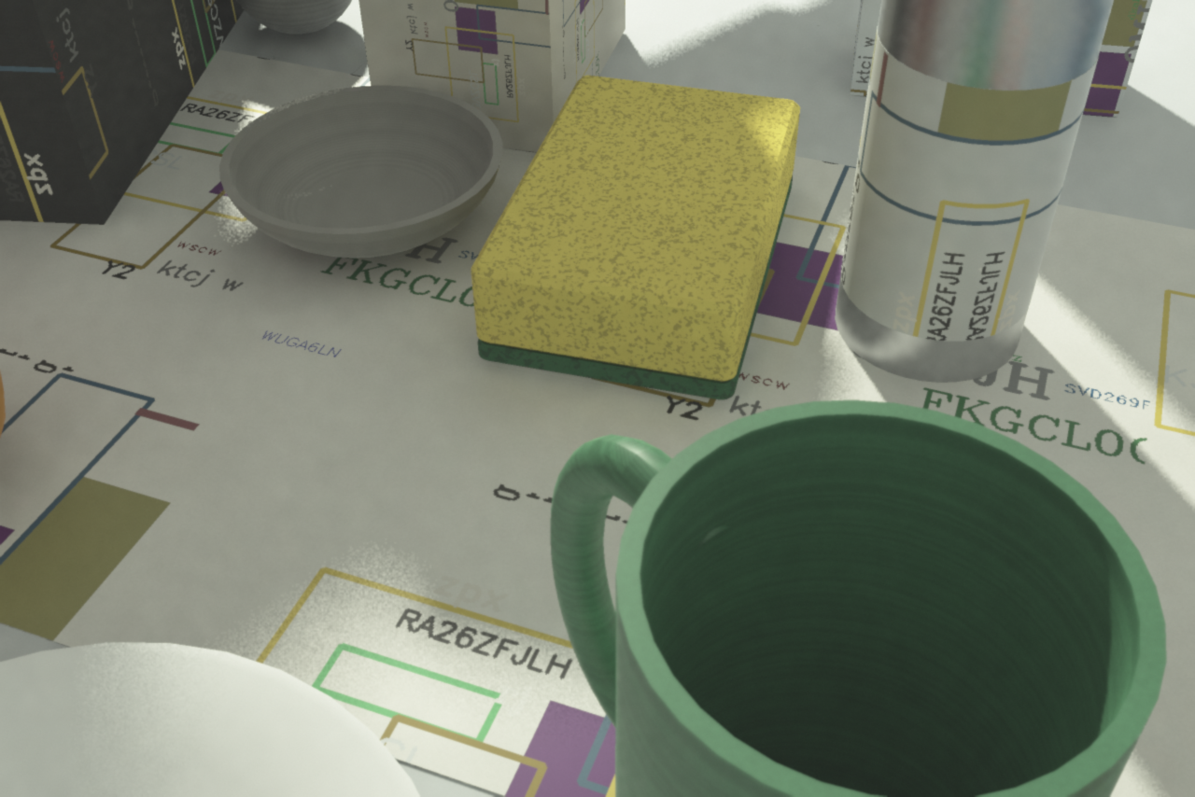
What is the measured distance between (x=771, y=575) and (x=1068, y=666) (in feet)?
0.154

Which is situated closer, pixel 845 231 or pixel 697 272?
pixel 697 272

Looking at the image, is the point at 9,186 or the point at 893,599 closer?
the point at 893,599

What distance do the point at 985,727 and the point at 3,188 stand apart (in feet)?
1.132

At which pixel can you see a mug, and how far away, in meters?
[856, 610], 0.212 meters

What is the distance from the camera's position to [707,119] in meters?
0.398

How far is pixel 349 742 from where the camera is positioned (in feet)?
0.821

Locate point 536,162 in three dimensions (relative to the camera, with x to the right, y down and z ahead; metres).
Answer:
(-0.018, -0.070, 0.381)

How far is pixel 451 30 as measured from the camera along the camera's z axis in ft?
1.386

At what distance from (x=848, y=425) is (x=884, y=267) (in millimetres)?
165

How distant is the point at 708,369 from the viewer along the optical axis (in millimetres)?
342

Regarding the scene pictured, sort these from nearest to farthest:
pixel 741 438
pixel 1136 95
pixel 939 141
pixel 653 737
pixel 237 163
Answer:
pixel 653 737 → pixel 741 438 → pixel 939 141 → pixel 237 163 → pixel 1136 95

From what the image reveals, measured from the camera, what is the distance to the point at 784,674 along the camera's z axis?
0.224 meters

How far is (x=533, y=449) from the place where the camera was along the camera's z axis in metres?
0.336

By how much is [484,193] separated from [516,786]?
19.3 cm

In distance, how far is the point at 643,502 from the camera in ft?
0.558

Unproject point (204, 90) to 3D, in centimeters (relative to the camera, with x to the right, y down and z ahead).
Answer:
(-14.8, -11.6, 48.1)

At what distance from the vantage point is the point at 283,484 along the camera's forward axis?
0.327 meters
